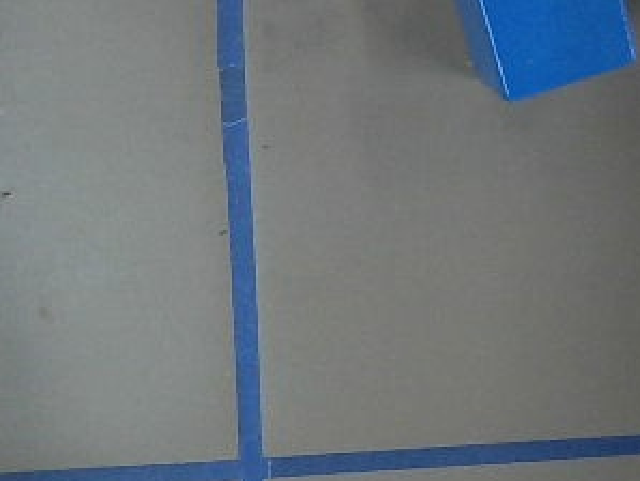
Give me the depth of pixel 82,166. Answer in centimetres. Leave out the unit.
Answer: 40.1
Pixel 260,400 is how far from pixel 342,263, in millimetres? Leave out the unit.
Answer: 71
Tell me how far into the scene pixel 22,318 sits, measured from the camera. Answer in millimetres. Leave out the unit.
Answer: 420
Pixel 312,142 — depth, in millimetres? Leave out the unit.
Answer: 404
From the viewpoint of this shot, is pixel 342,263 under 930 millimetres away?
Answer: Yep
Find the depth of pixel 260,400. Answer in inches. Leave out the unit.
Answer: 17.3
